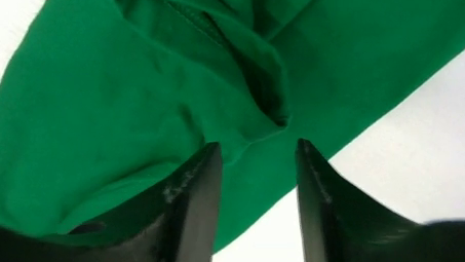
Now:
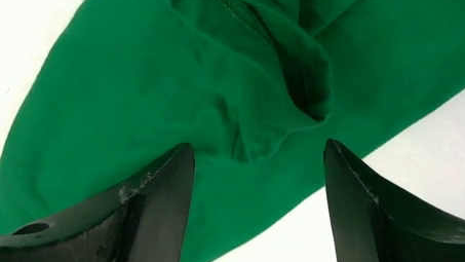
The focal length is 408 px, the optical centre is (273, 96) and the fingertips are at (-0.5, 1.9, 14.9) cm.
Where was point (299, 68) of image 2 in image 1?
[255, 73]
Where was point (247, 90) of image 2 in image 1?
[206, 97]
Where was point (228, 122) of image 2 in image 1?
[193, 130]
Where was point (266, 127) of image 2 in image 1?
[229, 134]
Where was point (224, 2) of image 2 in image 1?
[177, 9]
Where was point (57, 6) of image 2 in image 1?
[10, 20]
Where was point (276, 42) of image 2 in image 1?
[233, 48]
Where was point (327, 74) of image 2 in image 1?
[282, 79]
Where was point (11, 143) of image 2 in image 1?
out of view
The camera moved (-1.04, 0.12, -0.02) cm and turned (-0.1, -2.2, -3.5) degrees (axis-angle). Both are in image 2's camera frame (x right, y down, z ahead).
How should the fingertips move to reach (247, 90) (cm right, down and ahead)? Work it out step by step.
In image 1: (206, 97)
Lens distortion: small
Without the rotation = (206, 97) rotated by (0.1, 2.2, 3.5) degrees = (222, 93)
Disparity in x = 222 - 247 = -25 px
Pixels from centre = 222 - 273 = -51 px
Depth = (focal length * move right - pixels from centre * move ahead) / disparity = (408 * (-1.04) - (-51) * (-0.02)) / (-25) = (-424.32 - 1.02) / (-25) = -425.34 / (-25) = 17.0 cm
Right of the camera = (x - centre x) * depth / focal length = (247 - 273) * 17.0 / 408 = -1.1 cm
Down from the camera = (y - centre y) * depth / focal length = (90 - 96) * 17.0 / 408 = -0.2 cm
Offset = (right, down, depth) - fingertips = (-1.1, -0.2, 17.0) - (-0.5, 1.9, 14.9) = (-0.6, -2.1, 2.1) cm
Between the fingers? no
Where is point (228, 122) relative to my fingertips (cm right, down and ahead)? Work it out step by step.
In image 1: (193, 130)
Lens distortion: small
Without the rotation = (193, 130) rotated by (0.1, 2.2, 3.5) degrees = (207, 125)
Disparity in x = 207 - 228 = -21 px
Pixels from centre = 207 - 273 = -66 px
Depth = (focal length * move right - pixels from centre * move ahead) / disparity = (408 * (-1.04) - (-66) * (-0.02)) / (-21) = (-424.32 - 1.32) / (-21) = -425.64 / (-21) = 20.3 cm
Right of the camera = (x - centre x) * depth / focal length = (228 - 273) * 20.3 / 408 = -2.2 cm
Down from the camera = (y - centre y) * depth / focal length = (122 - 96) * 20.3 / 408 = 1.3 cm
Offset = (right, down, depth) - fingertips = (-2.2, 1.3, 20.3) - (-0.5, 1.9, 14.9) = (-1.7, -0.6, 5.4) cm
Between the fingers? no
